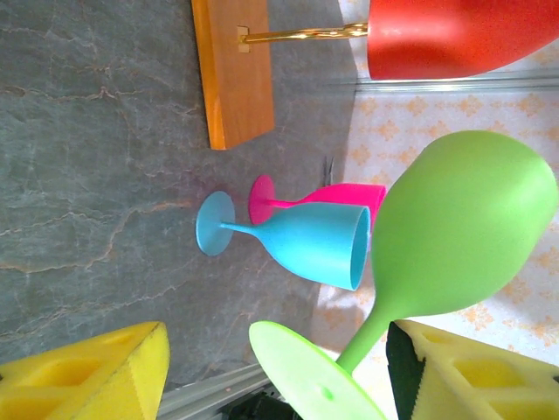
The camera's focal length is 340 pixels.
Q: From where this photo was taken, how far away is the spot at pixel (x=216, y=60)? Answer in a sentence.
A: The spot at pixel (x=216, y=60) appears at a camera distance of 12.8 inches.
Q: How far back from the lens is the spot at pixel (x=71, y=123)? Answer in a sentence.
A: The estimated depth of the spot at pixel (x=71, y=123) from the camera is 8.9 inches.
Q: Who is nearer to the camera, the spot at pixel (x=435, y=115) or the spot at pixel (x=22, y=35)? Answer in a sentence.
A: Between the spot at pixel (x=435, y=115) and the spot at pixel (x=22, y=35), the one closer to the camera is the spot at pixel (x=22, y=35).
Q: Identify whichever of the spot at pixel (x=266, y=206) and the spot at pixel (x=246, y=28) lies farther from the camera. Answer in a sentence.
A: Checking the spot at pixel (x=266, y=206) against the spot at pixel (x=246, y=28), the farther from the camera turns out to be the spot at pixel (x=266, y=206).
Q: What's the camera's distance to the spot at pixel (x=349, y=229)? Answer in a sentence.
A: Seen from the camera, the spot at pixel (x=349, y=229) lies at a depth of 11.5 inches.
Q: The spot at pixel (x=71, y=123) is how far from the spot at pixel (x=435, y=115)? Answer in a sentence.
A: In the real scene, the spot at pixel (x=435, y=115) and the spot at pixel (x=71, y=123) are separated by 34.0 inches, point to point.
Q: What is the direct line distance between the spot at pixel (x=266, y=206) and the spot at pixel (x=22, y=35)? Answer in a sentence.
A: The estimated distance from the spot at pixel (x=22, y=35) to the spot at pixel (x=266, y=206) is 13.7 inches.
